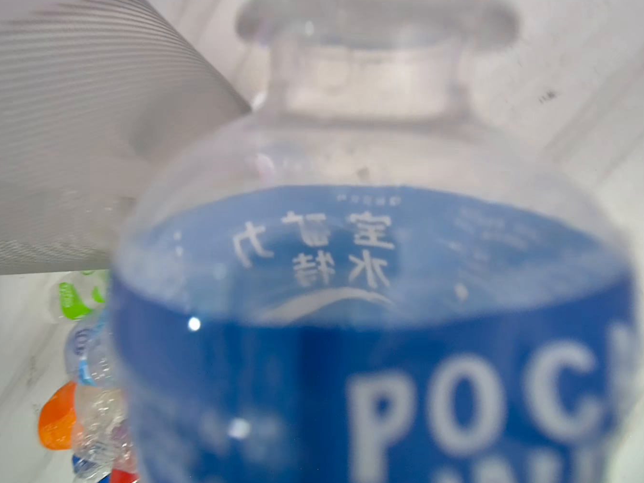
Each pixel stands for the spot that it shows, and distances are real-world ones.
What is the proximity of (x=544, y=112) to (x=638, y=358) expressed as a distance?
0.597 feet

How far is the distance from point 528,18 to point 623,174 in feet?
0.472

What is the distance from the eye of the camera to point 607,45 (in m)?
0.253

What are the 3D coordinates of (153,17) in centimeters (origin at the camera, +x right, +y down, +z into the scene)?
(-12.3, -15.3, 23.0)

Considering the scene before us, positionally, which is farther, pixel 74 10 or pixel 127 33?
pixel 127 33

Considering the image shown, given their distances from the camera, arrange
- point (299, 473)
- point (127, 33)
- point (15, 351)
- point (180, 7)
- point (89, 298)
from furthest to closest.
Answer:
point (15, 351), point (180, 7), point (89, 298), point (127, 33), point (299, 473)

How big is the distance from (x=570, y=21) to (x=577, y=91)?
0.056 m

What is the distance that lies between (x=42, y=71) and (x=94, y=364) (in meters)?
0.257

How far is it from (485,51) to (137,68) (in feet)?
0.924

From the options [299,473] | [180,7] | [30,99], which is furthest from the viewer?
[180,7]

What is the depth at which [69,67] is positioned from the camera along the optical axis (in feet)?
0.564

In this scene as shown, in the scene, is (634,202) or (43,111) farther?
(634,202)

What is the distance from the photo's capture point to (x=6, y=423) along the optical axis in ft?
1.662

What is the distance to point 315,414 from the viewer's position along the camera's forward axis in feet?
0.283

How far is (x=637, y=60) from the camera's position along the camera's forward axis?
0.246 meters

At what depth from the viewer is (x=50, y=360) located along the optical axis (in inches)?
18.80

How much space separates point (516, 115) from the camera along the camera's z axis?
0.272 meters

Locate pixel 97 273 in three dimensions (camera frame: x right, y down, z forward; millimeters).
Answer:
(-256, 34, 364)

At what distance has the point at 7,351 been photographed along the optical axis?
52.2 centimetres

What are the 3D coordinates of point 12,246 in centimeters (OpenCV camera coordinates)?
(-18.8, 0.3, 19.2)

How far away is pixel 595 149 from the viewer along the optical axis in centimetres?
25.1

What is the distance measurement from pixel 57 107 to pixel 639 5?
0.406 metres

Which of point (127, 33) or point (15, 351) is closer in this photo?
point (127, 33)
